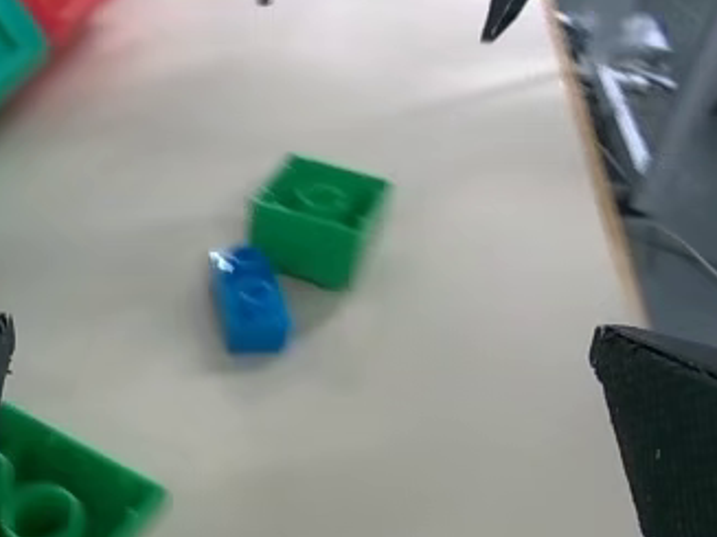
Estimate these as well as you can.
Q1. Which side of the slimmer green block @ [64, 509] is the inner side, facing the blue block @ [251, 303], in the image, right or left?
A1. Right.

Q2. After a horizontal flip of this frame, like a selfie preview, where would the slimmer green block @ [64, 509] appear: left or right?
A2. Right.

